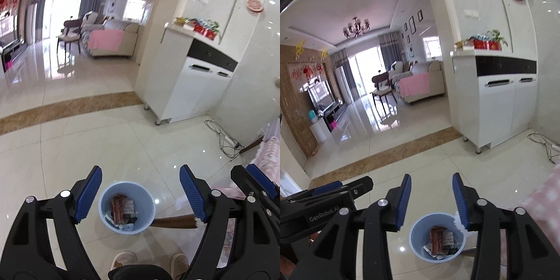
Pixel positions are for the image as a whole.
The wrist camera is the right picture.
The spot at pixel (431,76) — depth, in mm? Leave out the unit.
2329
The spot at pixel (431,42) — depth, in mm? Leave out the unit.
2343
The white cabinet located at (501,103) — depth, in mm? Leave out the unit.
887
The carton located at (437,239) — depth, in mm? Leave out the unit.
568
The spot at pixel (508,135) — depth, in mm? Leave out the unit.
1125
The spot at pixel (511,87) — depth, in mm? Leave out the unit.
831
